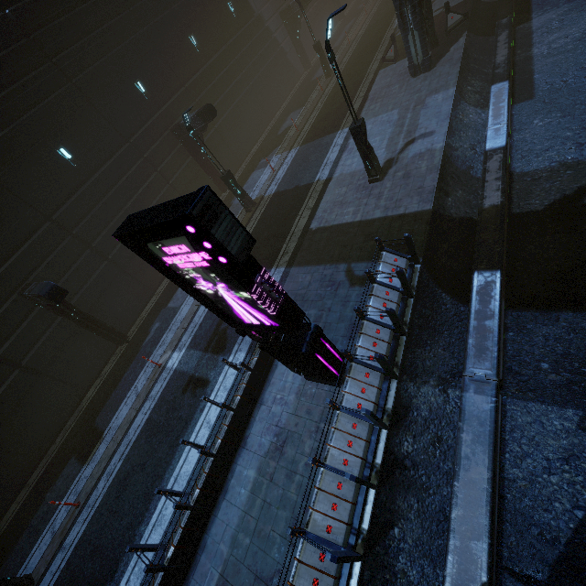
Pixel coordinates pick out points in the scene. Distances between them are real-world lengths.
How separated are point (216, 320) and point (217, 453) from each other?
5.80 m

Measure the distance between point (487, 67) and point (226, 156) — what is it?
16283 millimetres

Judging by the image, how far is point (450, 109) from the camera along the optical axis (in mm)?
12625

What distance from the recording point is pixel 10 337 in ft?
40.9

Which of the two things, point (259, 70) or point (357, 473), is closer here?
point (357, 473)

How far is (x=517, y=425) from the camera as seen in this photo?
6.41 meters

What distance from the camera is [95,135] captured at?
1496 centimetres

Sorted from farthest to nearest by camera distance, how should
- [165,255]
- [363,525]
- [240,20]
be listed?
[240,20] > [363,525] > [165,255]

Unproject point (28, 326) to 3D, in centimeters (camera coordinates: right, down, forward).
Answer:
(-1153, 146, 1279)

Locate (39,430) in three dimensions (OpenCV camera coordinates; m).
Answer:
(-11.46, 6.24, 13.26)

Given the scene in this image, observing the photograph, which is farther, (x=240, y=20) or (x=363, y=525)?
(x=240, y=20)

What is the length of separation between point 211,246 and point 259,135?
2412 cm

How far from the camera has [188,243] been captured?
4406 millimetres

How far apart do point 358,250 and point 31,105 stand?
1555 centimetres

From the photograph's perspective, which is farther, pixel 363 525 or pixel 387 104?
pixel 387 104

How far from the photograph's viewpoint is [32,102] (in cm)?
1286

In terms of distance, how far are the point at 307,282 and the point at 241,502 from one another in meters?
6.95

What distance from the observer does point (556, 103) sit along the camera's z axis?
11219 millimetres

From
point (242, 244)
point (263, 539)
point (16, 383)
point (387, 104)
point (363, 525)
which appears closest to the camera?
point (242, 244)

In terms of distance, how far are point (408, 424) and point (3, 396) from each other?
15.7 m

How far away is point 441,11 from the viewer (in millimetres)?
19688

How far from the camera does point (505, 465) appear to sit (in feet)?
20.1

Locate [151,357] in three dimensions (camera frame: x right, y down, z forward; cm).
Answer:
(-650, 297, 1347)
